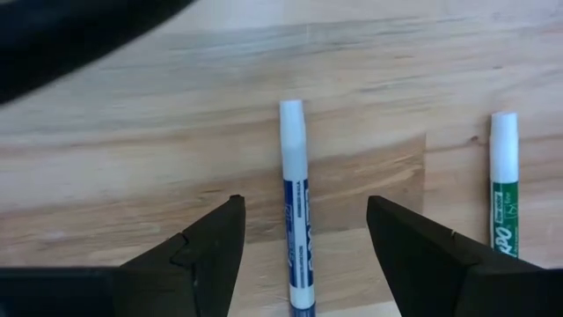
The gap from the gripper tips to the blue marker near [296, 255] is around 2.3 centimeters.
Ignoring sideways offset, the green marker near [504, 198] is ahead of the fingertips along the approach axis by 1.7 centimeters.
Relative to the gripper, the green marker near [504, 198] is on the right.
